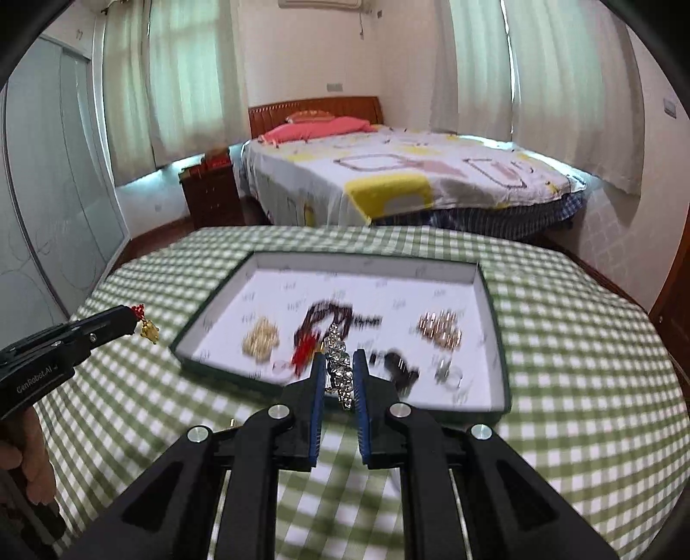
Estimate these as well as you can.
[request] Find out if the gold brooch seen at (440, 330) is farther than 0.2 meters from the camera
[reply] Yes
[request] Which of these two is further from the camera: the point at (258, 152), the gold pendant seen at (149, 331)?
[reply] I'd go with the point at (258, 152).
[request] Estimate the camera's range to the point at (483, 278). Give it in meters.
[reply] Looks like 0.28 meters.
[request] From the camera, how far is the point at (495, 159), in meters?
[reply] Estimated at 0.89 meters.
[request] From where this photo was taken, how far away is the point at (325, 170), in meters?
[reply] Looks like 0.63 meters.
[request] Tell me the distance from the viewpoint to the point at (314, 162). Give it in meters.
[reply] Depth: 0.73 meters.
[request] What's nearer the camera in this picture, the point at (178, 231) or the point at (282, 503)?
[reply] The point at (282, 503), it seems.
